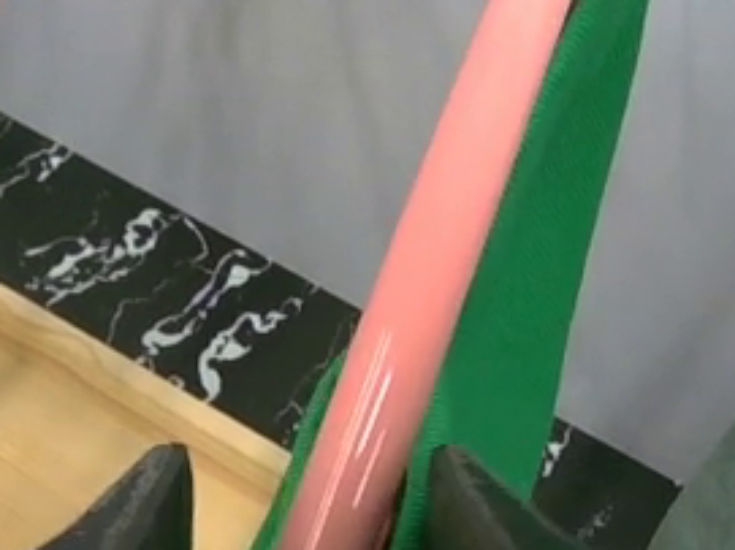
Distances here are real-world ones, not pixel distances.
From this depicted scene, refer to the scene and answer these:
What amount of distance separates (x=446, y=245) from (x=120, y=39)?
566 millimetres

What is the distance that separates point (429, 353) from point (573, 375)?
1.785ft

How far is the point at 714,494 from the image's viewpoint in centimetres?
37.3

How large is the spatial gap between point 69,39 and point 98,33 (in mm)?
32

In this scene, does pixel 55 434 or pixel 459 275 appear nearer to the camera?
pixel 459 275

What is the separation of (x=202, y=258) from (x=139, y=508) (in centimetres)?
63.7

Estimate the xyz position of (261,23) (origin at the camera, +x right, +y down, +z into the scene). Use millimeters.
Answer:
(-59, -139, 594)

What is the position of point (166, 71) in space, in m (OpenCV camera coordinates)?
(-0.126, -0.127, 0.665)

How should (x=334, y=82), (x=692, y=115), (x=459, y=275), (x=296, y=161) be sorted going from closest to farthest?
(x=459, y=275)
(x=692, y=115)
(x=334, y=82)
(x=296, y=161)

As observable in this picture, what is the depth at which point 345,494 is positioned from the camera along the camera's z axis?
13.2cm

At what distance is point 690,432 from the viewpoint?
65.0cm

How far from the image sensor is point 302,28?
0.582 m

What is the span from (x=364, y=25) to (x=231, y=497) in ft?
0.921

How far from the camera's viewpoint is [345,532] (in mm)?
130

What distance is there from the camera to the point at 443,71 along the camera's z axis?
55.4 centimetres

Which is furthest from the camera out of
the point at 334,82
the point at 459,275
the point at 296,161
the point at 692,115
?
the point at 296,161

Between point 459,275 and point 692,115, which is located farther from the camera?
point 692,115

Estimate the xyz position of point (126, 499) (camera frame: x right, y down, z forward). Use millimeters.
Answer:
(-27, 25, 115)

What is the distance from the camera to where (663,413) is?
0.650m

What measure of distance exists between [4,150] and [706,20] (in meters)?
0.516

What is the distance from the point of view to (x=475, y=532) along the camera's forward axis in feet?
0.355

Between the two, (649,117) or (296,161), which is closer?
(649,117)

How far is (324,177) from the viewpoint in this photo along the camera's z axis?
660 millimetres
